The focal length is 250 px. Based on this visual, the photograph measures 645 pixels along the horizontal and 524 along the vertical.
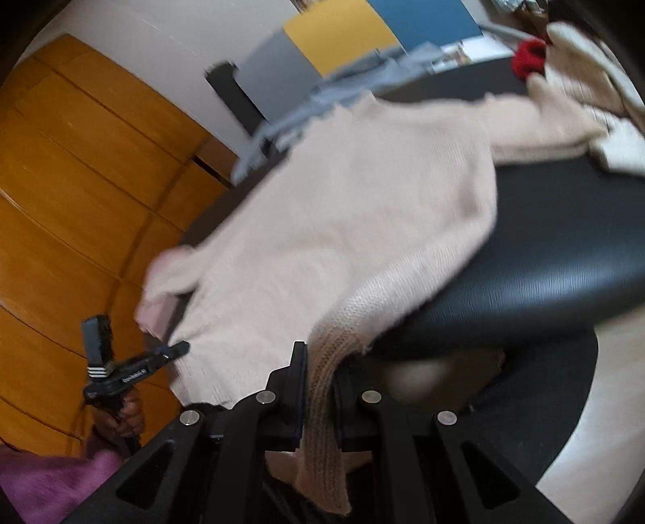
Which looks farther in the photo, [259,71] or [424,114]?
[259,71]

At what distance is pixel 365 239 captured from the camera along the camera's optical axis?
0.242m

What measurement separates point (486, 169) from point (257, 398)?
23.9 cm

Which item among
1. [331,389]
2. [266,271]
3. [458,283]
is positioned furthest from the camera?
[266,271]

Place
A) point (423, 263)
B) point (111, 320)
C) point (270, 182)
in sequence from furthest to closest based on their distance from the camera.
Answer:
point (111, 320) → point (270, 182) → point (423, 263)

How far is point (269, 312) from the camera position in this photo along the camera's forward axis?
28.3 cm

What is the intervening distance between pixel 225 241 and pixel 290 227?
0.685ft

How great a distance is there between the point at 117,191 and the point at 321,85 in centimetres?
106.1

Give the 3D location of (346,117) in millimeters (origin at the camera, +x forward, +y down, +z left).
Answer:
(416, -324, -56)

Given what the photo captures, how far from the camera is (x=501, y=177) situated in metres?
0.185

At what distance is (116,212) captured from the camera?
862mm

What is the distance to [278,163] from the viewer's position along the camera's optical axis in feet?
1.836

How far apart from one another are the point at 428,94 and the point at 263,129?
0.909 metres

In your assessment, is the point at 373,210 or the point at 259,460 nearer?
the point at 259,460

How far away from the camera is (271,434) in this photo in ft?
0.224

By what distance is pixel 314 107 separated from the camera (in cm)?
76.2

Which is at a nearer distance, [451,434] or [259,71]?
[451,434]

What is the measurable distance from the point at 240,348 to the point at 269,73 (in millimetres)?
1163

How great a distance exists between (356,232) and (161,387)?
3.605 feet

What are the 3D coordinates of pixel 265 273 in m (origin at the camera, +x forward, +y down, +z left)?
(0.320, -0.009, 0.069)

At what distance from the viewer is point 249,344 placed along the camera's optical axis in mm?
278

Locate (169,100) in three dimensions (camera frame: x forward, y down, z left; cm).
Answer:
(110.1, -119.9, 98.5)

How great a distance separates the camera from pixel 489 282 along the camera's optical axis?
6.35 inches
